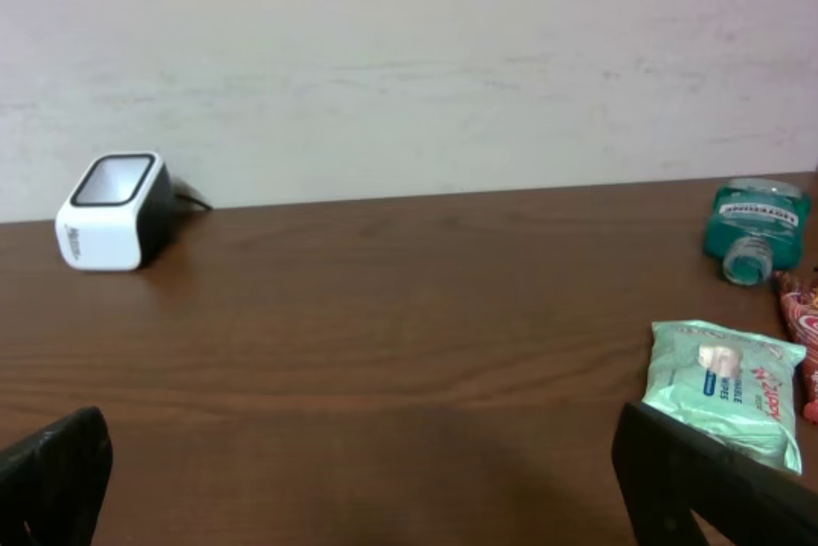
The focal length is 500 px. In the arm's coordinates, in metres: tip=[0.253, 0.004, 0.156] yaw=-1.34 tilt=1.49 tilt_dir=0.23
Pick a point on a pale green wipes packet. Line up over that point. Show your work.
Pale green wipes packet: at (719, 374)
Going straight down, the gripper lands: below the picture
Offset right in the picture ≈ 0.198 m
Offset up in the picture ≈ 0.153 m
Picture right, in the arm's axes = (cos(yaw), sin(yaw)) = (cos(-1.34), sin(-1.34)) = (0.229, -0.973)
Picture up, in the arm's axes = (-sin(yaw), cos(yaw)) = (0.973, 0.229)
Move = offset right × picture right + offset up × picture up = 0.198 × (0.229, -0.973) + 0.153 × (0.973, 0.229) = (0.194, -0.158) m
Goal = tip + move = (0.253, 0.004) + (0.194, -0.158) = (0.447, -0.154) m
Length of the move = √(0.194² + (-0.158)²) = 0.250 m
Lined up before moving (within 0.02 m)? 0.250 ≥ 0.02, so no
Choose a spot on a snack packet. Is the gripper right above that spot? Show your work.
Snack packet: at (811, 299)
Going straight down, the gripper lands: below the picture
Offset right in the picture ≈ 0.328 m
Offset up in the picture ≈ 0.246 m
Picture right, in the arm's axes = (cos(yaw), sin(yaw)) = (cos(-1.34), sin(-1.34)) = (0.229, -0.973)
Picture up, in the arm's axes = (-sin(yaw), cos(yaw)) = (0.973, 0.229)
Move = offset right × picture right + offset up × picture up = 0.328 × (0.229, -0.973) + 0.246 × (0.973, 0.229) = (0.314, -0.263) m
Goal = tip + move = (0.253, 0.004) + (0.314, -0.263) = (0.567, -0.259) m
Length of the move = √(0.314² + (-0.263)²) = 0.410 m
Lined up (within 0.02 m)? 0.410 ≥ 0.02, so no
